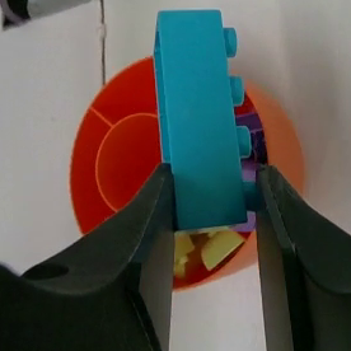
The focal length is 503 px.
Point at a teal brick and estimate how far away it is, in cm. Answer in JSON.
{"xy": [197, 113], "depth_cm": 13.9}
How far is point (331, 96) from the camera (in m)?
0.371
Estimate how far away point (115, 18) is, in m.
0.473
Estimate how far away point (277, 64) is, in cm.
39.4
